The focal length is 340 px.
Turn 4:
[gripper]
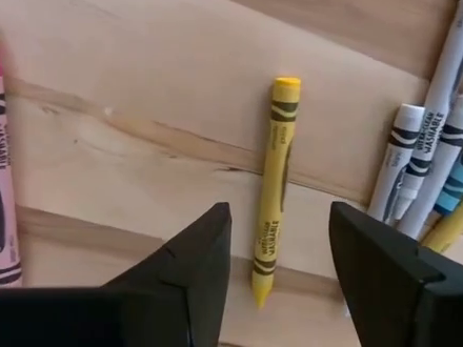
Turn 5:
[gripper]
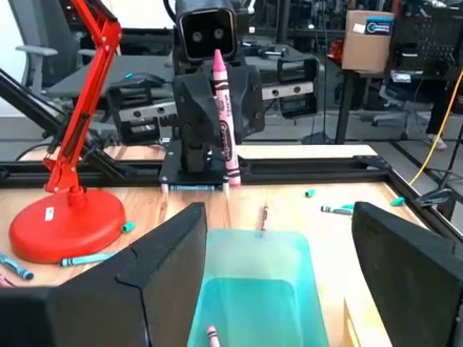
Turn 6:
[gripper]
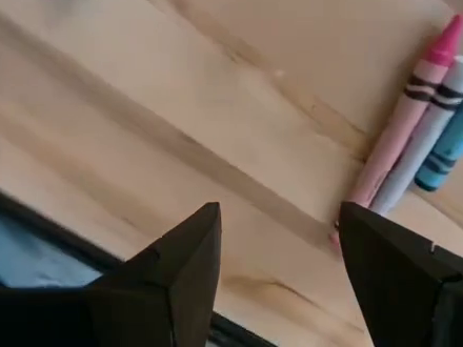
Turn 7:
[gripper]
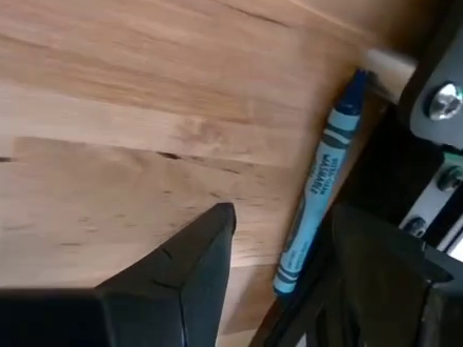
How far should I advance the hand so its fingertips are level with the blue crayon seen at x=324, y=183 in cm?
0.6 centimetres.
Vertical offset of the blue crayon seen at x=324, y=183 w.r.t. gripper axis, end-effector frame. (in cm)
Just 0.8 centimetres up.
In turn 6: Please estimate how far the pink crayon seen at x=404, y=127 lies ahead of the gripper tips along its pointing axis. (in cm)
1.5 centimetres in the pointing direction.
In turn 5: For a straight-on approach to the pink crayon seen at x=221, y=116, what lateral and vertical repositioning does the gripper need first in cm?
Shift it 3.2 centimetres left and 0.0 centimetres up.
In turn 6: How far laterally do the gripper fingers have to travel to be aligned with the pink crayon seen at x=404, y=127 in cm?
Maybe 4.0 centimetres right.
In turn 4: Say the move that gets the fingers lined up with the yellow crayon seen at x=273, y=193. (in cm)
Jog 0.3 centimetres left and 0.0 centimetres up.
